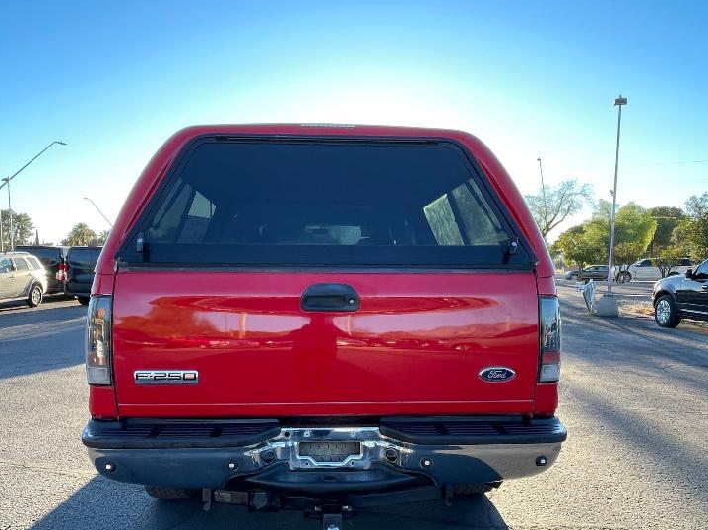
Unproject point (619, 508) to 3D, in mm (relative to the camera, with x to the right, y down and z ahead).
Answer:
(1691, 1554, 3210)

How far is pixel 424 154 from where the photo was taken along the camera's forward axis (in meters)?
2.83

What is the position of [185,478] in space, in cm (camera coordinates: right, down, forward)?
(-70, 89, 208)

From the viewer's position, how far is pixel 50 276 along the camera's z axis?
17.4m

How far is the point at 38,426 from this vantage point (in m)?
4.69

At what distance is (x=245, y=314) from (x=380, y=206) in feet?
5.17

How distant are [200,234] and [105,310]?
0.98m

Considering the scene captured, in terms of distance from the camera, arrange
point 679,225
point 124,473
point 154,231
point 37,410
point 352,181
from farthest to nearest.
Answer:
point 679,225
point 37,410
point 352,181
point 154,231
point 124,473

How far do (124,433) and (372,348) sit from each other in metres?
1.10

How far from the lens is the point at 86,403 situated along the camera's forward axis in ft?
17.8

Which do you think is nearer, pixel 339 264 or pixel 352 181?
pixel 339 264

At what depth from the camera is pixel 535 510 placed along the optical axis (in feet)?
10.4

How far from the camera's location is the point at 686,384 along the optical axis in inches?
259

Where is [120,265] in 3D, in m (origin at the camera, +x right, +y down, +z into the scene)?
(-1.00, 0.01, 2.21)

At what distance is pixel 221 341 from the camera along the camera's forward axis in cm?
216

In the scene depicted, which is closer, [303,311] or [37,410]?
[303,311]

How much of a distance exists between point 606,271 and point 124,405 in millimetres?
50538

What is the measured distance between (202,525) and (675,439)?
13.4 feet

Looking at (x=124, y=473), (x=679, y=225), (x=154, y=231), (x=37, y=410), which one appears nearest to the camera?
(x=124, y=473)

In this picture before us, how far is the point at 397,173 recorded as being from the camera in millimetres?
2994

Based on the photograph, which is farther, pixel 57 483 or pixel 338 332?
pixel 57 483

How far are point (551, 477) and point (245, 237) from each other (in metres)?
2.76

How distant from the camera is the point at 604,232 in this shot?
66371 millimetres
